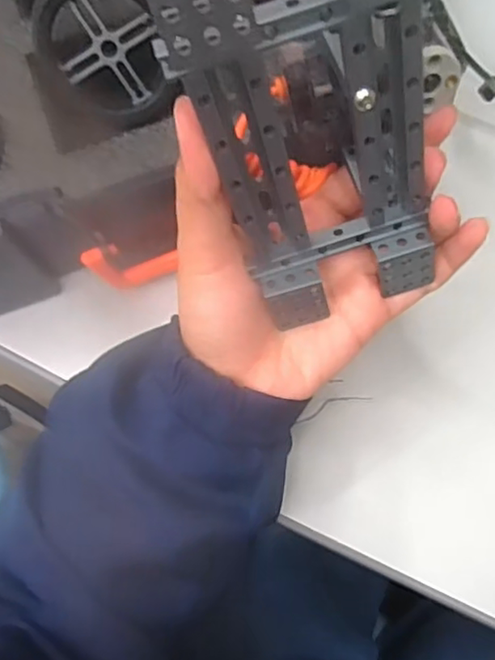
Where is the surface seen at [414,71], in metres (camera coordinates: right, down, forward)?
(0.054, -0.079, 0.198)

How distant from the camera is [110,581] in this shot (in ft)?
0.89

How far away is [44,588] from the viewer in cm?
27.6

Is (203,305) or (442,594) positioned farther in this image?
(442,594)

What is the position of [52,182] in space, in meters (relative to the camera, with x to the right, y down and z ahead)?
(-0.087, -0.064, 0.311)

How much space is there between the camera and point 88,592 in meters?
0.27

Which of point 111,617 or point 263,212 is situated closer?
point 263,212

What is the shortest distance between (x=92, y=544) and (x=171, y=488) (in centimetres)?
4.7

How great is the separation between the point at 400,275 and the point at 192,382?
0.326 ft

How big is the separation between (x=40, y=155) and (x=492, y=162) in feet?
0.84

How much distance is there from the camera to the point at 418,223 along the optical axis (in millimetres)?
246

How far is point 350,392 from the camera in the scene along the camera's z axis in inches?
12.72

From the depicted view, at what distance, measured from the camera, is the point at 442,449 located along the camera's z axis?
0.32 metres

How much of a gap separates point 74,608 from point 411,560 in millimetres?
167

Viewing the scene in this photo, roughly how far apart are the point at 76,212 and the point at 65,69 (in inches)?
2.90

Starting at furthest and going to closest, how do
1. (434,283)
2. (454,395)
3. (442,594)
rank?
1. (454,395)
2. (442,594)
3. (434,283)

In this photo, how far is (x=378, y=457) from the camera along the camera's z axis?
12.39 inches

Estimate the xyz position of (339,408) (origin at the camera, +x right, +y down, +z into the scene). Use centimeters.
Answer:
(5.2, 4.5, 32.2)

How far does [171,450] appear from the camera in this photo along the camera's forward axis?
0.862 ft

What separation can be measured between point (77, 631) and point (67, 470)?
0.242 ft

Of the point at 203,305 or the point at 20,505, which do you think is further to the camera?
the point at 20,505

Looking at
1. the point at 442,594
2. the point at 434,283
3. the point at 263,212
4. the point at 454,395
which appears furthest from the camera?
the point at 454,395

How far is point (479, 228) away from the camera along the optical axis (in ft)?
0.79
